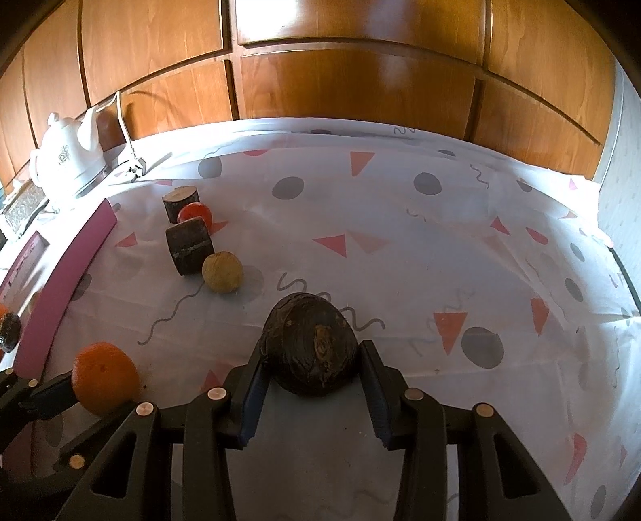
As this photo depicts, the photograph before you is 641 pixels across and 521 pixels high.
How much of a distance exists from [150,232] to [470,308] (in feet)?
0.86

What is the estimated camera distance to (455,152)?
31.5cm

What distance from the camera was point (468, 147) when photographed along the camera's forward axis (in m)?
0.32

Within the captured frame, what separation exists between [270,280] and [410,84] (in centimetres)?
35.5

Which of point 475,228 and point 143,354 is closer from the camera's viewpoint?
point 143,354

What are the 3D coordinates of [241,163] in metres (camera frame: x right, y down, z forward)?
(-0.083, -0.104, 0.241)

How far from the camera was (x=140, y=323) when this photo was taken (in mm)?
122

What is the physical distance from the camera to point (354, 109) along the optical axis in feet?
1.10

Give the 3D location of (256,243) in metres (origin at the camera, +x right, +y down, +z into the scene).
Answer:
(-0.047, -0.013, 0.178)

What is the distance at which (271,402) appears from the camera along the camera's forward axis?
99 mm

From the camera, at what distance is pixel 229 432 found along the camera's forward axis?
58 millimetres

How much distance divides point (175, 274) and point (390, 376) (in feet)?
0.49

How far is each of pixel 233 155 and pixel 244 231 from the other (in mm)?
115

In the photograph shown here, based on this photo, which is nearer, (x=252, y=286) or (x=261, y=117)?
(x=252, y=286)

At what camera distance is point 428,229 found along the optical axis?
0.19m

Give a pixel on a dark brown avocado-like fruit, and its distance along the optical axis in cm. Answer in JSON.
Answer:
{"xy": [309, 348], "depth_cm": 9.6}

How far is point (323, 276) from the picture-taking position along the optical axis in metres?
0.16
